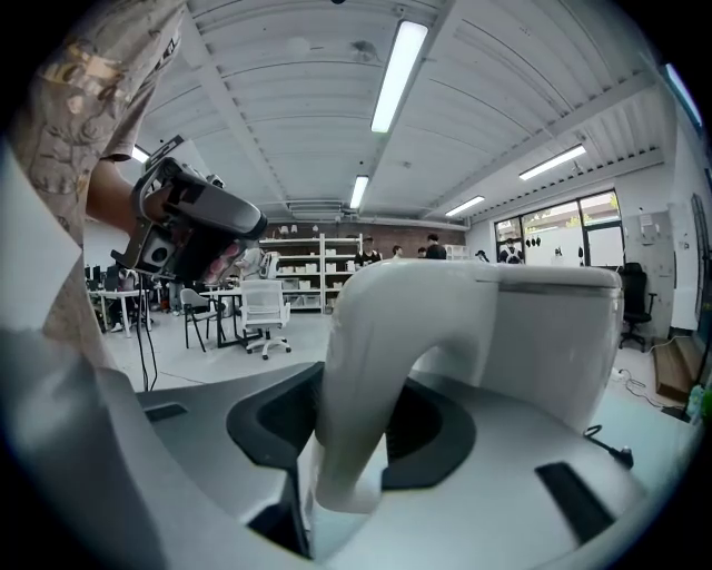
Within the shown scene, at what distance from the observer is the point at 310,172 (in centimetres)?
285.6

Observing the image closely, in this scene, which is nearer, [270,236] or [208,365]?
[208,365]

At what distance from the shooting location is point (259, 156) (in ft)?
6.911

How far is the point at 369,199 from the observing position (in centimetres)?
410.4

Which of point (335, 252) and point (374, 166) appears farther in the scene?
point (335, 252)

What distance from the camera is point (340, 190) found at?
365.9 centimetres

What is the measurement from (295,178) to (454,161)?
3051 mm

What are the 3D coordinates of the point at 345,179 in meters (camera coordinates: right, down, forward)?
(-0.210, -2.127, 3.208)

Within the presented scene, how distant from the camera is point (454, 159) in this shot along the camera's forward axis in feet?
7.484

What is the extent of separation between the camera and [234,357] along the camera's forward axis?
164.6 cm

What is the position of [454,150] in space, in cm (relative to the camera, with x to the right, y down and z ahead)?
(158.8, -209.7, 206.6)

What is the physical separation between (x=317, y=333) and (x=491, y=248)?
17.003 ft

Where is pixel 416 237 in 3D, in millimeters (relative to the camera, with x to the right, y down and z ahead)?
(1828, -1310, 4785)

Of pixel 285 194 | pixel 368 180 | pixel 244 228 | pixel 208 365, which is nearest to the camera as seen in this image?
pixel 244 228

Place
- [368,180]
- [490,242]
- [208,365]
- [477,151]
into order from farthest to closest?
[490,242] → [368,180] → [477,151] → [208,365]

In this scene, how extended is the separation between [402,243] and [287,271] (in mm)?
3305

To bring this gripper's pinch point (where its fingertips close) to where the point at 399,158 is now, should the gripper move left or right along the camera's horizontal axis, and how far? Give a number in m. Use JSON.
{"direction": "right", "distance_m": 0.768}

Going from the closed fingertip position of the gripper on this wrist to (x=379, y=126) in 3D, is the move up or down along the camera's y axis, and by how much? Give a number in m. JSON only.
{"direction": "up", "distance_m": 1.734}

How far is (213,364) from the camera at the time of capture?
142.2cm

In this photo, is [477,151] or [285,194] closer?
[477,151]

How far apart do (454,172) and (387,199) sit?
1794 mm

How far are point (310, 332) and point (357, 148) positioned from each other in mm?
3083

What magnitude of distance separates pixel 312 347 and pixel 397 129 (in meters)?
3.076

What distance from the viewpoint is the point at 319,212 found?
4185mm

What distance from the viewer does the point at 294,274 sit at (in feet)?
14.088

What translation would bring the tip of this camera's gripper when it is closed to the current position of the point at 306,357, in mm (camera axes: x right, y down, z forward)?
(-561, 834, 1707)

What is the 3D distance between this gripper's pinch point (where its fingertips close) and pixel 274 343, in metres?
2.213
